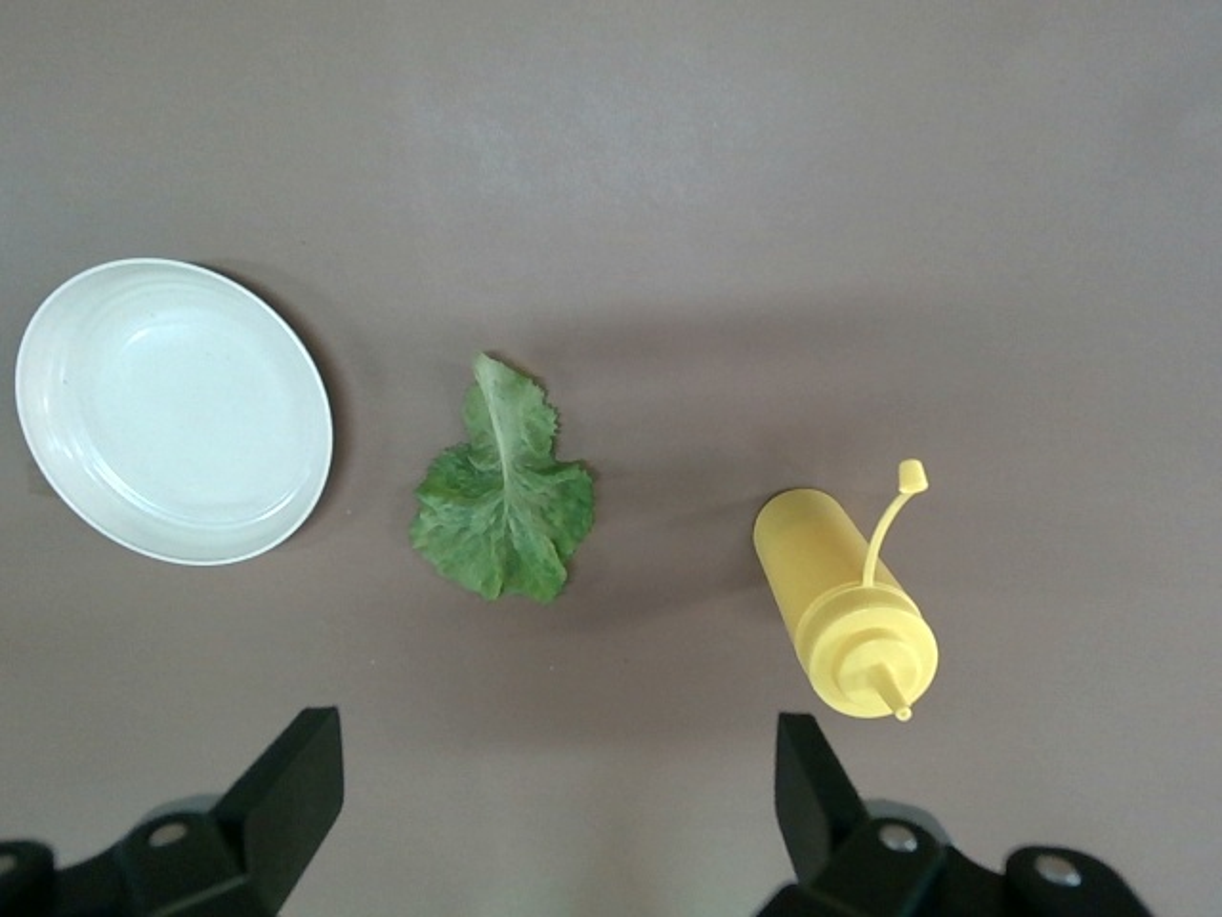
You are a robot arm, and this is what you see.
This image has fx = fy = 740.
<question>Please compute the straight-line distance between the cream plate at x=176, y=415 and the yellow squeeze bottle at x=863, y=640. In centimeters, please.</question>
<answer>44.4 centimeters.</answer>
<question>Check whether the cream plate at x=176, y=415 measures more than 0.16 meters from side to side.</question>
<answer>Yes.</answer>
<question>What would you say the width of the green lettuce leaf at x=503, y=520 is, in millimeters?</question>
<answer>111 millimeters.</answer>
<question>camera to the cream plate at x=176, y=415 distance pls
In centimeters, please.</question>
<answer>48.4 centimeters.</answer>
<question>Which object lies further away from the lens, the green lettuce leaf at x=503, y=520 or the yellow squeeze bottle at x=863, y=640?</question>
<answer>The green lettuce leaf.</answer>
